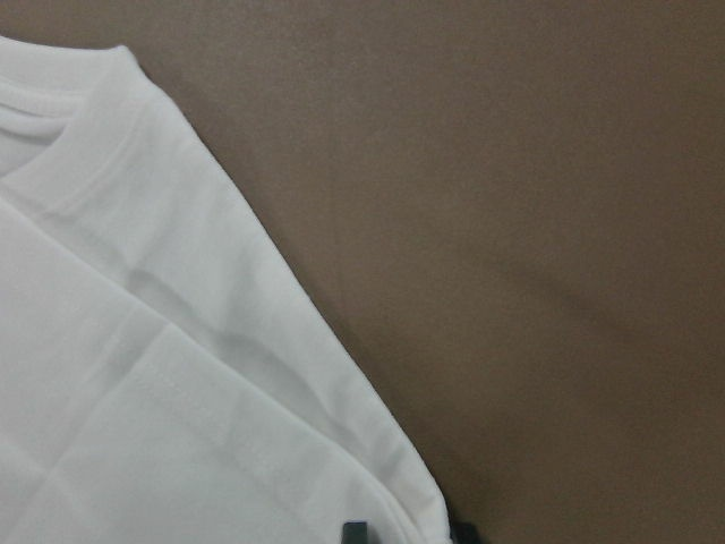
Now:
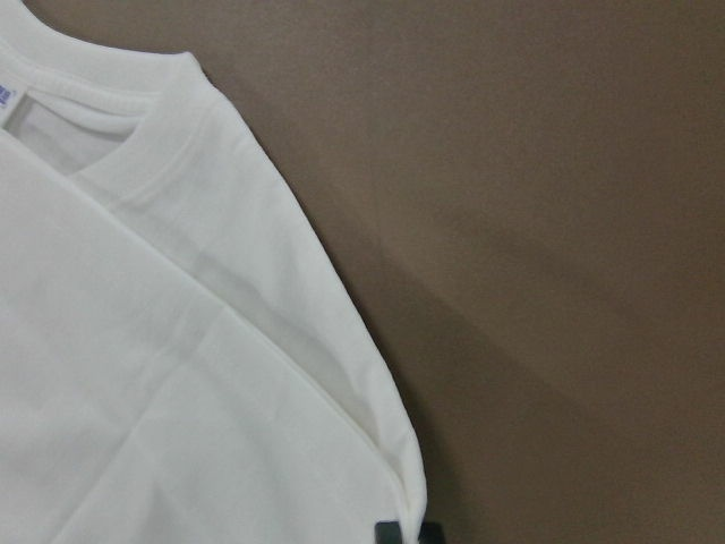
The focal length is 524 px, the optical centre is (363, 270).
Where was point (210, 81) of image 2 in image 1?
[148, 77]
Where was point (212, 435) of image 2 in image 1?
[148, 471]
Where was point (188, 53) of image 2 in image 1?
[123, 47]
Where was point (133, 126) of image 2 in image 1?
[60, 128]
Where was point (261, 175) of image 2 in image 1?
[205, 178]
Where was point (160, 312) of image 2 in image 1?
[89, 332]
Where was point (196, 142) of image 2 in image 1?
[133, 144]
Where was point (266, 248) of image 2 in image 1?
[211, 258]
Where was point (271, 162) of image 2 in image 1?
[216, 165]
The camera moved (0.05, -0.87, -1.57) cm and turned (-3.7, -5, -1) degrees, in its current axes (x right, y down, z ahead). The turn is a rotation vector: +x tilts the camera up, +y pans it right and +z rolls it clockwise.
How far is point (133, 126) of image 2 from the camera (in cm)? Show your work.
In image 1: (60, 128)
Lens distortion: small
With the camera's turn undone = (60, 128) rotated by (3.7, 5, 1) degrees = (116, 93)
Shift in y = 93 - 126 = -33 px
Pixels from centre = 93 - 270 = -177 px
Depth = (focal length · move down - pixels from centre · move ahead) / shift = (524 · (-0.87) - (-177) · (-1.57)) / (-33) = (-455.88 - 277.89) / (-33) = -733.77 / (-33) = 22.2 cm
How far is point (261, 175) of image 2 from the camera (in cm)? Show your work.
In image 1: (205, 178)
Lens distortion: small
With the camera's turn undone = (205, 178) rotated by (3.7, 5, 1) degrees = (254, 143)
Shift in y = 143 - 175 = -32 px
Pixels from centre = 143 - 270 = -127 px
Depth = (focal length · move down - pixels from centre · move ahead) / shift = (524 · (-0.87) - (-127) · (-1.57)) / (-32) = (-455.88 - 199.39) / (-32) = -655.27 / (-32) = 20.5 cm
